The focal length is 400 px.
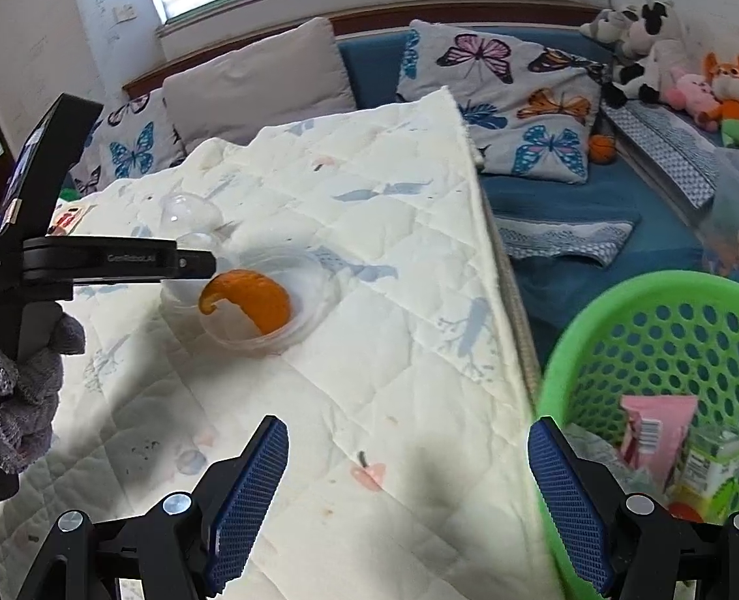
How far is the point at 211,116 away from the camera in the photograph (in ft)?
3.586

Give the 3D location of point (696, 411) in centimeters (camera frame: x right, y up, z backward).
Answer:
(29.7, -10.0, -26.7)

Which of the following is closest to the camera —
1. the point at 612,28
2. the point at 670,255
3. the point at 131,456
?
the point at 131,456

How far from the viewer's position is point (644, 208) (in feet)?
2.557

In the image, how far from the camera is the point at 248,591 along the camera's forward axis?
0.149 metres

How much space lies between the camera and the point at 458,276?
271 mm

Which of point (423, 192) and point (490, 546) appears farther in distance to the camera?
point (423, 192)

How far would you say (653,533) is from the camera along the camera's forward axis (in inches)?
2.14

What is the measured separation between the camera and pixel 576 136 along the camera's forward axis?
0.915 metres

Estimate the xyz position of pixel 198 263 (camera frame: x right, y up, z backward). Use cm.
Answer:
(-11.0, 2.4, -24.1)

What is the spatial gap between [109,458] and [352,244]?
0.245 meters

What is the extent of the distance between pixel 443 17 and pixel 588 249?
1.060 meters

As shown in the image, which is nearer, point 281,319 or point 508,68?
point 281,319

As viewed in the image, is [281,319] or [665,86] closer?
[281,319]

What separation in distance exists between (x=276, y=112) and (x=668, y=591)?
1.230 meters

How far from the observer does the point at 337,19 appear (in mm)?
1211

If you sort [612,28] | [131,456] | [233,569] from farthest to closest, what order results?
[612,28]
[131,456]
[233,569]

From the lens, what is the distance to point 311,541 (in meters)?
0.165

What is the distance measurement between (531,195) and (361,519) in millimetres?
875

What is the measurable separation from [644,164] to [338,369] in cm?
104.2

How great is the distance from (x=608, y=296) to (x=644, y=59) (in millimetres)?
1081

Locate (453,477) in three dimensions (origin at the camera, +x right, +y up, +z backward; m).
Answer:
(0.039, -0.085, -0.175)

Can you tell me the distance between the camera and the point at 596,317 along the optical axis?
0.699 ft
